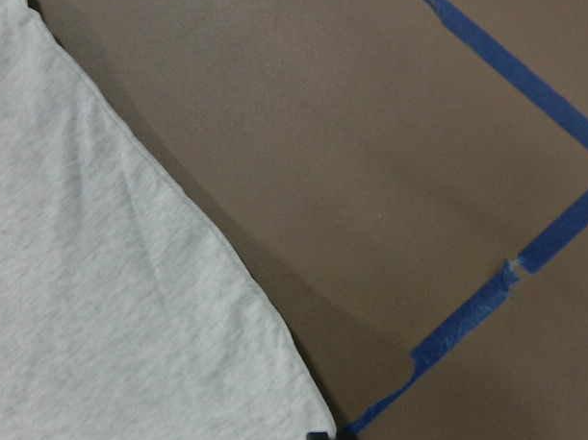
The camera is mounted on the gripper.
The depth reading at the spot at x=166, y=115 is 9.0 inches.
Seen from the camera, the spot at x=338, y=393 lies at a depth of 7.6 inches.
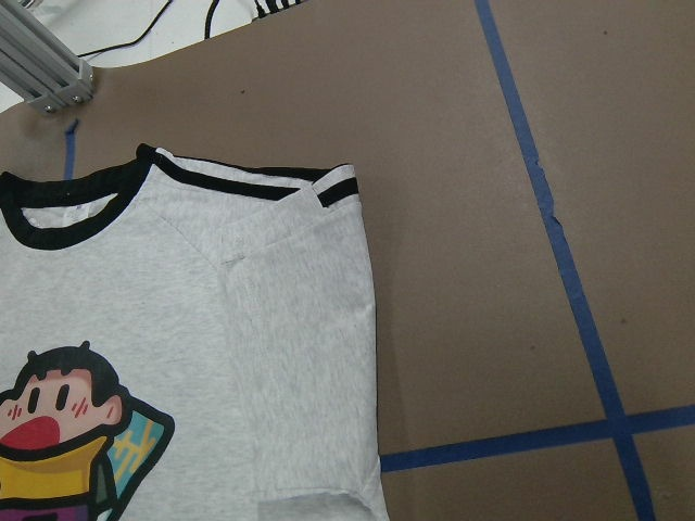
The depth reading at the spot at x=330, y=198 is 14.2 inches.
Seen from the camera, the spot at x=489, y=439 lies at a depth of 11.7 inches.
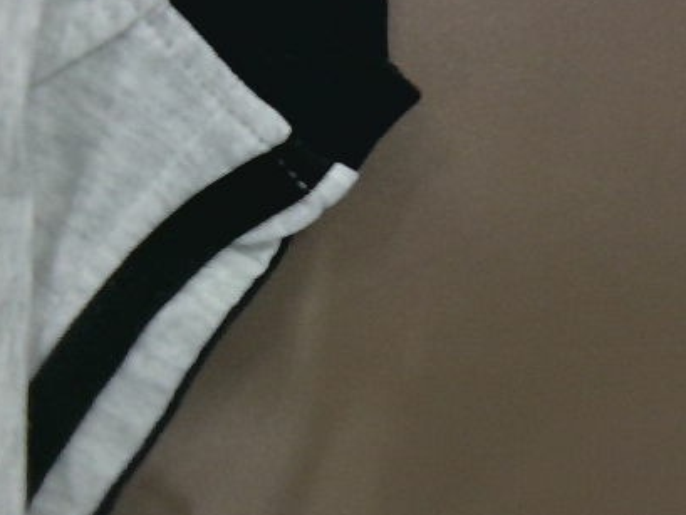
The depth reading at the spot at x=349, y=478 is 6.9 inches.
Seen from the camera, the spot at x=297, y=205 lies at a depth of 6.2 inches.
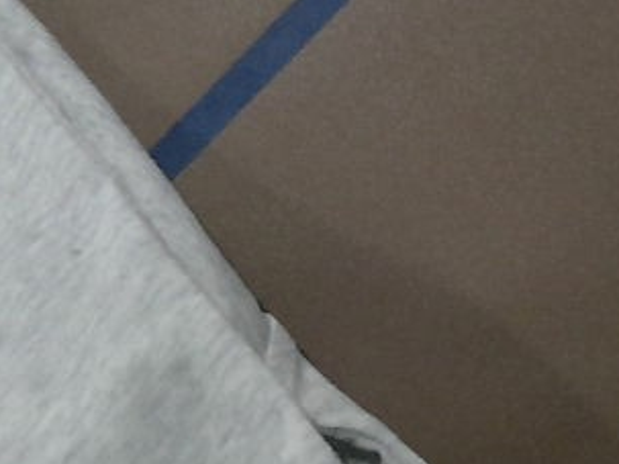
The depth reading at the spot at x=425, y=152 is 9.3 inches.
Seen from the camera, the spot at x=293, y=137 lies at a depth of 9.8 inches.
